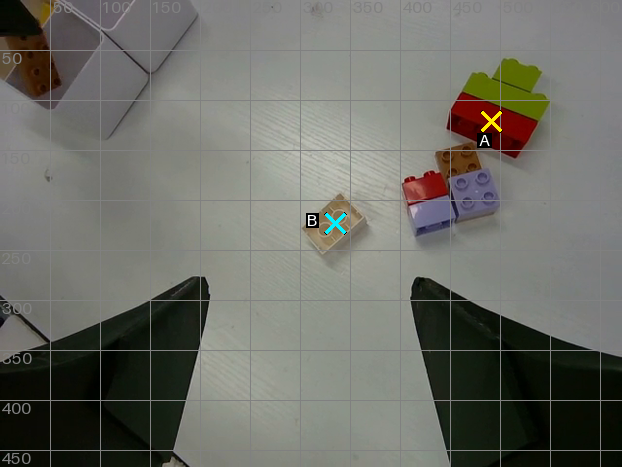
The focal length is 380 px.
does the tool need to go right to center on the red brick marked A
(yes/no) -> yes
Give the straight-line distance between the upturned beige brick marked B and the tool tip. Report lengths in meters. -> 0.175 metres
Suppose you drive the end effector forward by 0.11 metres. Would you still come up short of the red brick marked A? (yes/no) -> yes
